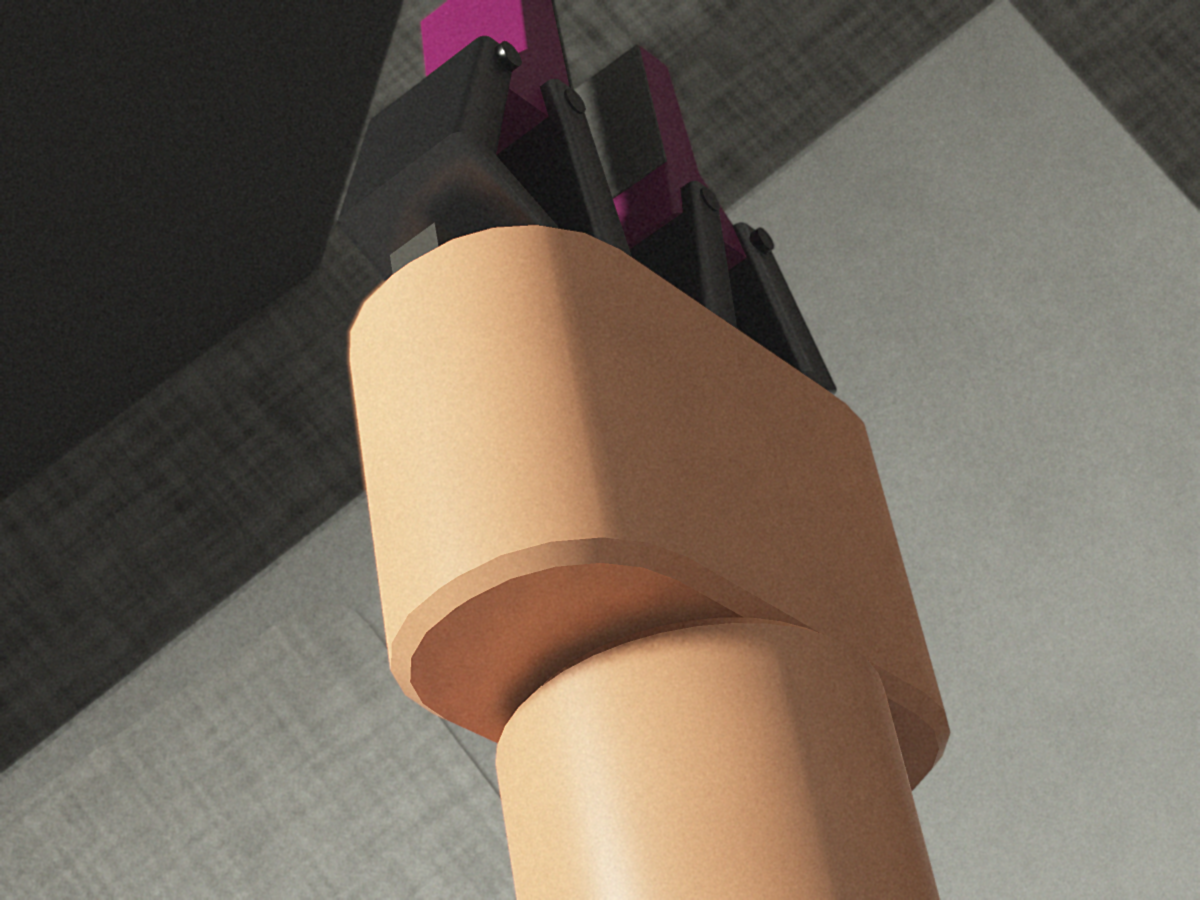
Camera-to-pixel column 626, row 694 range?
(1) 72.6 cm
(2) 33.5 cm
2
How far back from the lens is pixel column 395, row 91?
(1) 48.5 cm
(2) 159.0 cm
(3) 287.8 cm
(4) 87.9 cm
2
How long would a straight line from pixel column 626, row 694 to pixel column 442, row 569 be?
(1) 1.0 cm
(2) 1.7 cm
(3) 2.9 cm
3
If I drew a straight line from pixel column 690, row 732 to pixel column 819, row 662, how long would it be? [cm]
2.2 cm
